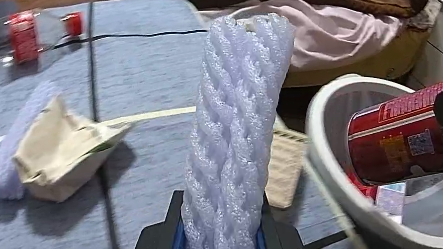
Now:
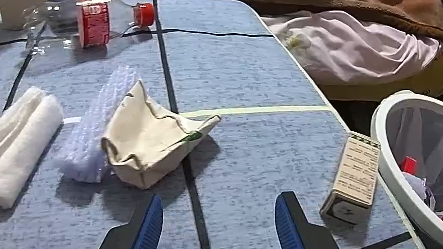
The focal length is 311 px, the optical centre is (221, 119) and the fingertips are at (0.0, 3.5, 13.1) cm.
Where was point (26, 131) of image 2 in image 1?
out of view
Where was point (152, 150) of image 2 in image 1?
[65, 163]
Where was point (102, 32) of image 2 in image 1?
[31, 48]
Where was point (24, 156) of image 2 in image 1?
out of view
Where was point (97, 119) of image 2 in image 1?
[16, 137]
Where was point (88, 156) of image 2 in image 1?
[6, 174]
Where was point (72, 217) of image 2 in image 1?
out of view
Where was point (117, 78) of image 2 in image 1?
[38, 93]
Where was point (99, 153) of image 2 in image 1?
[15, 171]
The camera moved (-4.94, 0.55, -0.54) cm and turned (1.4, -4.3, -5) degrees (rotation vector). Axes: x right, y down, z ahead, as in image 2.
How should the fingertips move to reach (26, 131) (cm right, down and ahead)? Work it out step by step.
Same point in image 1: out of view, so can't triangulate
Estimated depth: about 19.4 cm
Right of the camera: about -14.2 cm
Down from the camera: about 0.9 cm
From the fingertips = (right, down, depth) - fingertips = (-14.2, 0.9, 19.4) - (0.0, 3.5, 13.1) = (-14.2, -2.6, 6.3) cm
If I closed now, would that point be between the fingertips? no
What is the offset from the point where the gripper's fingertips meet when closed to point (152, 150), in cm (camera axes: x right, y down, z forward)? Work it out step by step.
Same point in image 1: (65, 163)
Lens distortion: too large to triangulate
Estimated depth: about 21.3 cm
Right of the camera = (x - centre x) * depth / focal length = (152 - 221) * 21.3 / 311 = -4.7 cm
Down from the camera = (y - centre y) * depth / focal length = (150 - 119) * 21.3 / 311 = 2.1 cm
From the fingertips = (right, down, depth) - fingertips = (-4.7, 2.1, 21.3) - (0.0, 3.5, 13.1) = (-4.7, -1.4, 8.2) cm
If I closed now, would that point be between the fingertips? no
